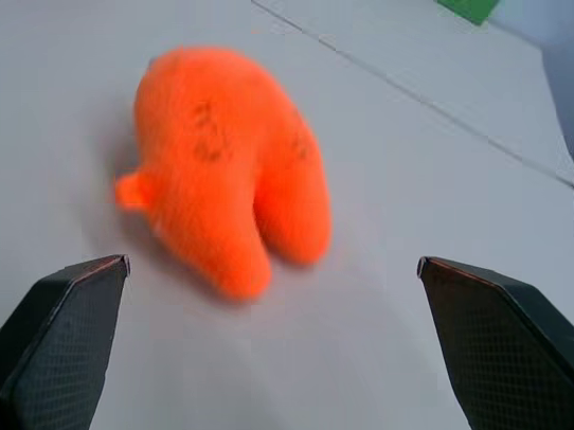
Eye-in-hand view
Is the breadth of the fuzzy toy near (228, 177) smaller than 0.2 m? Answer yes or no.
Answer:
Yes.
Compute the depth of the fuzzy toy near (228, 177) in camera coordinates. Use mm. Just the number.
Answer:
155
